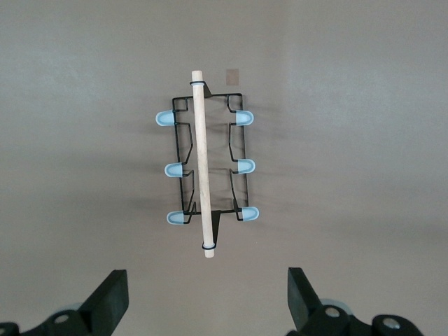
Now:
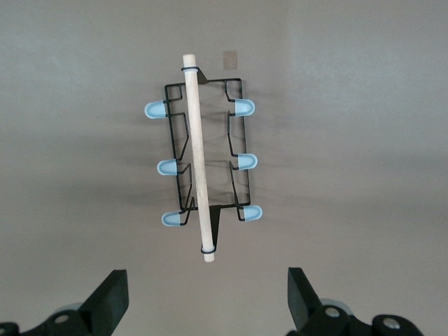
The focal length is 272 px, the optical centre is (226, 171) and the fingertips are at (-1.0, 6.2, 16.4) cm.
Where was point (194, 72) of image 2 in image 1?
[201, 86]
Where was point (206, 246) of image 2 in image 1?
[207, 243]
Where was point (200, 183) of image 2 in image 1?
[204, 183]
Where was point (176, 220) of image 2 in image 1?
[180, 219]
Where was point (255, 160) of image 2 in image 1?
[253, 165]
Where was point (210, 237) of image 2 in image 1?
[211, 234]
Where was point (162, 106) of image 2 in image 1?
[171, 115]
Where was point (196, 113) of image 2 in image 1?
[201, 121]
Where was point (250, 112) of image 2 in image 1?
[250, 122]
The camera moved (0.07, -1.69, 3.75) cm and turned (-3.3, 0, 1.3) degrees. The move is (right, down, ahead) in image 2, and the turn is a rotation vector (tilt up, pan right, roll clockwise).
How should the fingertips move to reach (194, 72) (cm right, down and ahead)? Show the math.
Match in image 1: (201, 86)
Lens distortion: small
Without the rotation = (201, 86) rotated by (3.3, 0, -1.3) degrees = (198, 69)
Disparity in x = 198 − 194 = 4 px, too small to triangulate
Depth by eye ≈ 29.7 cm
Right of the camera = (x − centre x) × depth ÷ focal length = (194 − 226) × 29.7 ÷ 272 = -3.5 cm
Down from the camera = (y − centre y) × depth ÷ focal length = (72 − 171) × 29.7 ÷ 272 = -10.8 cm
From the fingertips = (right, down, depth) − fingertips = (-3.5, -10.8, 29.7) − (-1.0, 6.2, 16.4) = (-2.5, -17.0, 13.3) cm
Between the fingers? no
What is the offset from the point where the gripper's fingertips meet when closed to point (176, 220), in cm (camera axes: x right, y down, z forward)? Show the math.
Match in image 1: (180, 219)
Lens distortion: small
Without the rotation = (180, 219) rotated by (3.3, 0, -1.3) degrees = (181, 204)
Disparity in y = 204 − 220 = -16 px
Pixels from centre = 204 − 171 = 33 px
Depth = (focal length × move down − pixels from centre × move ahead) ÷ disparity = (272 × (-1.69) − 33 × 3.75) ÷ (-16) = (-459.68 − 123.75) ÷ (-16) = -583.43 ÷ (-16) = 36.5 cm
Right of the camera = (x − centre x) × depth ÷ focal length = (176 − 226) × 36.5 ÷ 272 = -6.7 cm
Down from the camera = (y − centre y) × depth ÷ focal length = (220 − 171) × 36.5 ÷ 272 = 6.6 cm
From the fingertips = (right, down, depth) − fingertips = (-6.7, 6.6, 36.5) − (-1.0, 6.2, 16.4) = (-5.7, 0.4, 20.1) cm
Between the fingers? no
